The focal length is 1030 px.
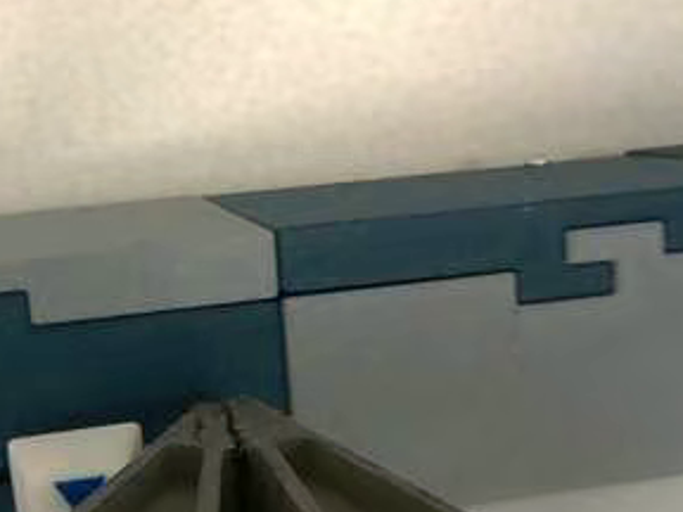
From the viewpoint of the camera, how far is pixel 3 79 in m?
0.219

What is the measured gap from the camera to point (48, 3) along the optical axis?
22.0 centimetres

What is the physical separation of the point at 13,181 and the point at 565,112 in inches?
5.18

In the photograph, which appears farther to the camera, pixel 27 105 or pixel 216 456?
pixel 27 105

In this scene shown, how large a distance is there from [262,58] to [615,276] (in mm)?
101

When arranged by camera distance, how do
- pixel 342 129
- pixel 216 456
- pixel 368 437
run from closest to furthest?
1. pixel 216 456
2. pixel 368 437
3. pixel 342 129

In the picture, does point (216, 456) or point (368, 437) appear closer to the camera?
point (216, 456)

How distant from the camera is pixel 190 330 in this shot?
0.150 m

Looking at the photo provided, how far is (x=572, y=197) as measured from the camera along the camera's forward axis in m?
0.167

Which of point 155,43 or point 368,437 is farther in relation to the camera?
point 155,43

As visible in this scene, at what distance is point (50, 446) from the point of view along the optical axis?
14.1 centimetres

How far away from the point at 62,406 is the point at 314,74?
0.118m

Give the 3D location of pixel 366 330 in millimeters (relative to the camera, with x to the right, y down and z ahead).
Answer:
(3, 11, 159)

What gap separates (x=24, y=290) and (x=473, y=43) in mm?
141

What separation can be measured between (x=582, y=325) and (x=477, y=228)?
0.077 ft

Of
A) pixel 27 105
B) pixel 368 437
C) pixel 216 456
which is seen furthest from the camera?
pixel 27 105

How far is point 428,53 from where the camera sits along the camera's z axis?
246 millimetres

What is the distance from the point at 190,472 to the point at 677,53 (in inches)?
7.68

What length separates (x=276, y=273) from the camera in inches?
6.05

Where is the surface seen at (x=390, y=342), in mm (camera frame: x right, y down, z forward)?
(7, 13, 160)

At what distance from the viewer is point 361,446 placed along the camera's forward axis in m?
0.161

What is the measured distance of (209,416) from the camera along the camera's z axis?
5.04 inches

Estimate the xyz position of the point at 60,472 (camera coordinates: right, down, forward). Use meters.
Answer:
(-0.040, 0.031, 0.140)
